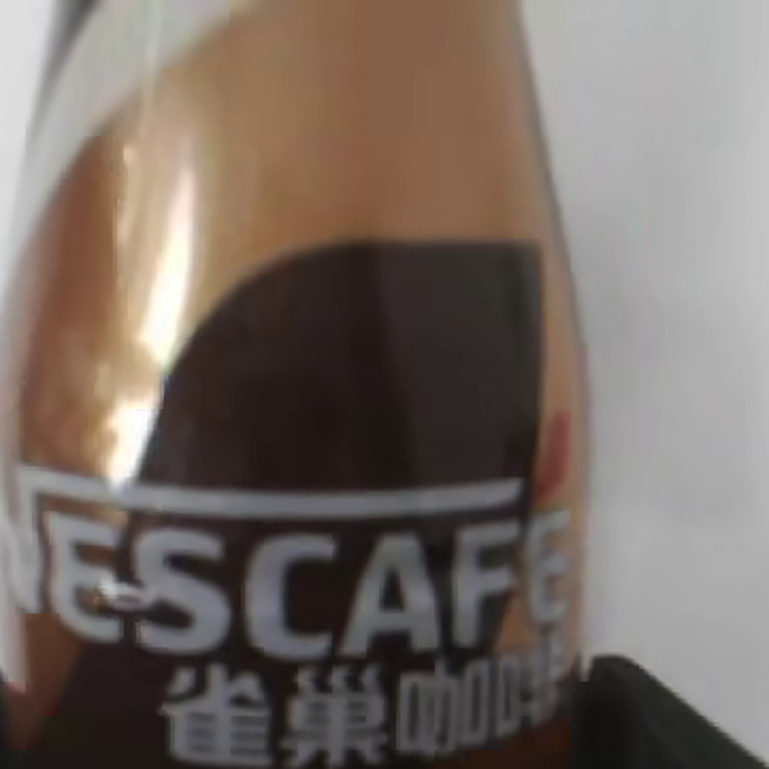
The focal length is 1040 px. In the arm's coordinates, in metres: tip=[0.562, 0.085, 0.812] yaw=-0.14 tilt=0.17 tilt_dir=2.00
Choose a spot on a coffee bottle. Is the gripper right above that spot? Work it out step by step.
Coffee bottle: at (290, 403)
Where the gripper would land: (291, 690)
Offset right in the image ≈ 0.002 m
Offset up in the image ≈ 0.042 m
Image right, in the arm's axes = (cos(yaw), sin(yaw)) = (cos(-0.14), sin(-0.14)) = (0.990, -0.140)
Image up, in the arm's axes = (-sin(yaw), cos(yaw)) = (0.140, 0.990)
Move = offset right × image right + offset up × image up = 0.002 × (0.990, -0.140) + 0.042 × (0.140, 0.990) = (0.008, 0.041) m
Goal = tip + move = (0.562, 0.085) + (0.008, 0.041) = (0.570, 0.126) m
Length of the move = √(0.008² + 0.041²) = 0.042 m
Lined up (within 0.02 m)? 0.042 ≥ 0.02, so no
